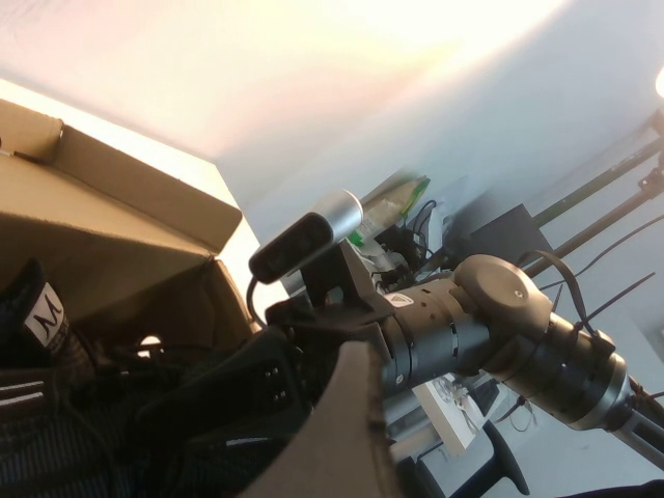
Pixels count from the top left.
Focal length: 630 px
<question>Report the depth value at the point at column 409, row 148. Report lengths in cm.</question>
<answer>140 centimetres.</answer>
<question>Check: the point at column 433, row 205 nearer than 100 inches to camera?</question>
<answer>Yes.</answer>
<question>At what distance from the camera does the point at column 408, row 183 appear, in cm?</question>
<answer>158 centimetres.</answer>
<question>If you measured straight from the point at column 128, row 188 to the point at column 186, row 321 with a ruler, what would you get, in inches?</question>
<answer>5 inches.</answer>
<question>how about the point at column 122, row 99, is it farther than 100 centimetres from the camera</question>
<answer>No.</answer>
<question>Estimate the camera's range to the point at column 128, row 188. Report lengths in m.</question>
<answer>0.53 metres.</answer>
